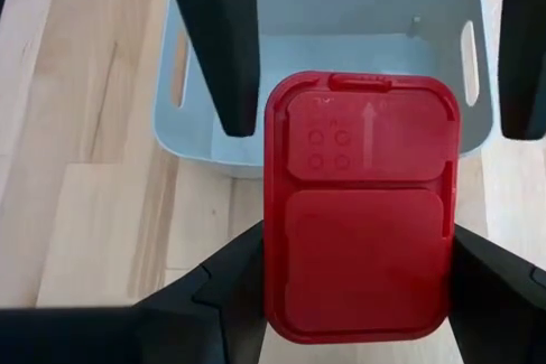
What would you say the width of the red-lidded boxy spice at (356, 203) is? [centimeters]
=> About 4.5 cm.
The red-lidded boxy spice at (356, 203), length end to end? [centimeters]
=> About 6.4 cm.
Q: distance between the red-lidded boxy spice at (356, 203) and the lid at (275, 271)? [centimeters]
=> About 2.4 cm.
